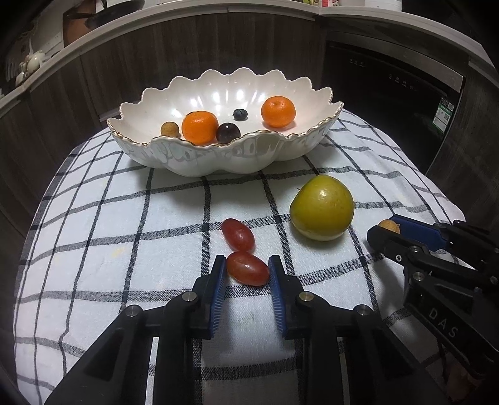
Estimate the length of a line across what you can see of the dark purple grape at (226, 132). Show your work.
Physical size: about 2.7 cm
Edges: (216, 138), (237, 126)
Size in pixels = sqrt((237 - 216)^2 + (138 - 126)^2) = 24 px
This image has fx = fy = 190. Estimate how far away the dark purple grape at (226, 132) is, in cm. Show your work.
Depth = focal length * physical size / size in pixels = 190 * 2.7 / 24 = 21.4 cm
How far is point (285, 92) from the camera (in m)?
0.260
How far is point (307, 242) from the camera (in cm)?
13.9
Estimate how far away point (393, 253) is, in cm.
9.7
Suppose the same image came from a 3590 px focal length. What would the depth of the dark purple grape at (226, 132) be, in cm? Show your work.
Depth = focal length * physical size / size in pixels = 3590 * 2.7 / 24 = 403.9 cm
